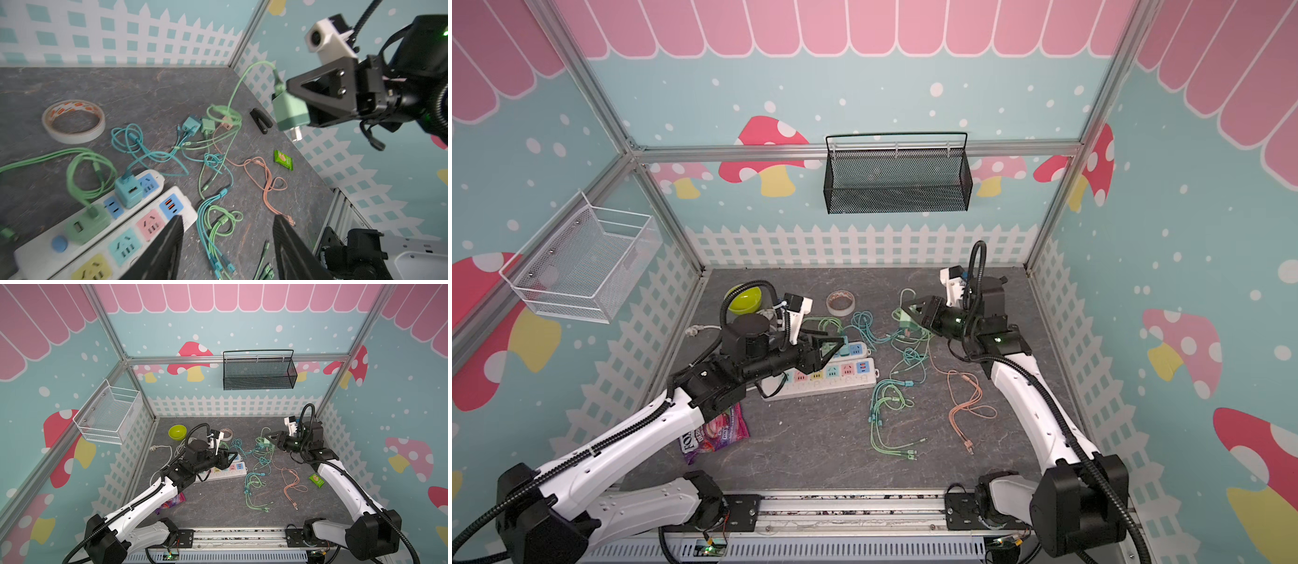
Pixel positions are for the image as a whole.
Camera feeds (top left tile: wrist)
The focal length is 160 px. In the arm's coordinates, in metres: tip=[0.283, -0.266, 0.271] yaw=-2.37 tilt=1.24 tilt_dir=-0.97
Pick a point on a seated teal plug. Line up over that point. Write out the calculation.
Seated teal plug: pixel (128, 191)
Where the gripper would land: (159, 262)
Offset right in the image ~ -0.077 m
Offset up in the image ~ 0.074 m
Image right, in the arm's axes = (cos(yaw), sin(yaw)) = (cos(-2.37), sin(-2.37)) = (-0.717, -0.697)
Image up, in the arm's axes = (-sin(yaw), cos(yaw)) = (0.697, -0.717)
Move = offset right * image right + offset up * image up = -0.077 * (-0.717, -0.697) + 0.074 * (0.697, -0.717) = (0.107, 0.001) m
Goal = tip + move = (0.283, -0.266) + (0.107, 0.001) = (0.390, -0.265) m
Length of the move = sqrt(0.107**2 + 0.001**2) = 0.107 m
Lined up to begin with (within 0.02 m)? 0.107 >= 0.02, so no
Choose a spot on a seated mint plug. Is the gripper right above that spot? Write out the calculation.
Seated mint plug: pixel (89, 218)
Where the gripper would land: (159, 262)
Offset right in the image ~ -0.108 m
Offset up in the image ~ 0.034 m
Image right, in the arm's axes = (cos(yaw), sin(yaw)) = (cos(-2.37), sin(-2.37)) = (-0.717, -0.697)
Image up, in the arm's axes = (-sin(yaw), cos(yaw)) = (0.697, -0.717)
Move = offset right * image right + offset up * image up = -0.108 * (-0.717, -0.697) + 0.034 * (0.697, -0.717) = (0.101, 0.051) m
Goal = tip + move = (0.283, -0.266) + (0.101, 0.051) = (0.384, -0.215) m
Length of the move = sqrt(0.101**2 + 0.051**2) = 0.113 m
Lined up (within 0.02 m)? 0.113 >= 0.02, so no
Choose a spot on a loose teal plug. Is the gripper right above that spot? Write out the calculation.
Loose teal plug: pixel (191, 123)
Where the gripper would land: (159, 262)
Offset right in the image ~ 0.002 m
Offset up in the image ~ 0.286 m
Image right, in the arm's axes = (cos(yaw), sin(yaw)) = (cos(-2.37), sin(-2.37)) = (-0.717, -0.697)
Image up, in the arm's axes = (-sin(yaw), cos(yaw)) = (0.697, -0.717)
Move = offset right * image right + offset up * image up = 0.002 * (-0.717, -0.697) + 0.286 * (0.697, -0.717) = (0.198, -0.206) m
Goal = tip + move = (0.283, -0.266) + (0.198, -0.206) = (0.481, -0.472) m
Length of the move = sqrt(0.198**2 + (-0.206)**2) = 0.286 m
Lined up (within 0.02 m)? 0.286 >= 0.02, so no
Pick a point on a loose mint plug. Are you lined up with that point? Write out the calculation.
Loose mint plug: pixel (209, 126)
Where the gripper would land: (159, 262)
Offset right in the image ~ 0.054 m
Offset up in the image ~ 0.301 m
Image right, in the arm's axes = (cos(yaw), sin(yaw)) = (cos(-2.37), sin(-2.37)) = (-0.717, -0.697)
Image up, in the arm's axes = (-sin(yaw), cos(yaw)) = (0.697, -0.717)
Move = offset right * image right + offset up * image up = 0.054 * (-0.717, -0.697) + 0.301 * (0.697, -0.717) = (0.171, -0.253) m
Goal = tip + move = (0.283, -0.266) + (0.171, -0.253) = (0.454, -0.519) m
Length of the move = sqrt(0.171**2 + (-0.253)**2) = 0.305 m
Lined up (within 0.02 m)? 0.305 >= 0.02, so no
